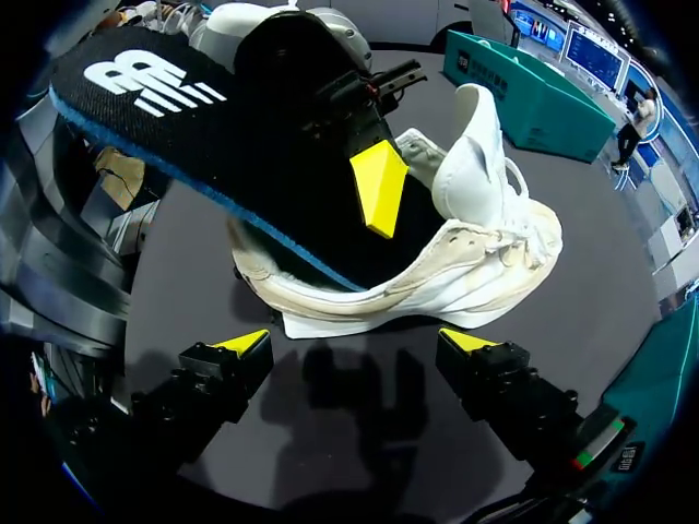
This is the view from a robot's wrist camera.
how far away is the spot at (359, 174) from the camera in this shot
Measure in cm. No need to be exact. Reply in plain English.
About 10 cm from the camera.

How far back from the lens is the spot at (430, 371)? Measure in cm. No need to be exact. Reply in plain English.
17 cm or so.

Tell me the distance from the camera to the spot at (548, 271). Measure in cm. No need to be exact. Reply in plain English.
Estimated at 15 cm.

Next: the spot at (299, 321) or the spot at (217, 224), which is closer to the camera? Reply in plain English.
Going with the spot at (299, 321).

What depth does the camera see the spot at (407, 95) at? Measure in cm. No need to be exact. Reply in plain English.
Looks like 38 cm.

